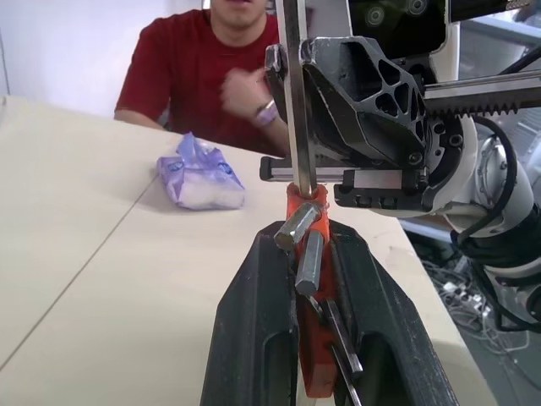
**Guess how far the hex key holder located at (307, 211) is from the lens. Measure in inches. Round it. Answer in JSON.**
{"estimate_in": 3}

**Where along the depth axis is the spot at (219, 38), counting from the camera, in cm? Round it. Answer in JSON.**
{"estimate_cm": 81}

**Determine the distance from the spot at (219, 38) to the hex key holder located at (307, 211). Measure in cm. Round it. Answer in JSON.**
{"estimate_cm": 84}

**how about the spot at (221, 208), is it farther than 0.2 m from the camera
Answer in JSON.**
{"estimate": true}

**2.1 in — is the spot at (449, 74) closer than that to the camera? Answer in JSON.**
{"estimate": false}

